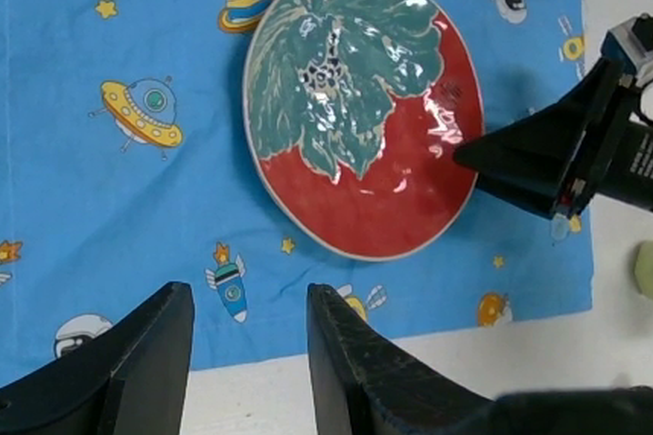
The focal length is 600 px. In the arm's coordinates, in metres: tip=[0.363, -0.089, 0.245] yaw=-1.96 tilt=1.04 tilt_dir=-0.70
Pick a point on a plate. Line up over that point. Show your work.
Plate: at (364, 99)
Going straight down, the gripper lands at: (80, 284)
Offset right in the image: about 0.202 m
Offset up in the image: about 0.136 m
Image right, in the arm's axes = (cos(yaw), sin(yaw)) = (cos(-1.96), sin(-1.96)) = (-0.379, -0.925)
Image up, in the arm's axes = (-sin(yaw), cos(yaw)) = (0.925, -0.379)
Move = offset right * image right + offset up * image up = 0.202 * (-0.379, -0.925) + 0.136 * (0.925, -0.379) = (0.049, -0.238) m
Target = tip + move = (0.363, -0.089) + (0.049, -0.238) = (0.412, -0.327) m
Length of the move = sqrt(0.049^2 + (-0.238)^2) = 0.243 m
Lined up before the move (within 0.02 m)? 0.243 >= 0.02, so no
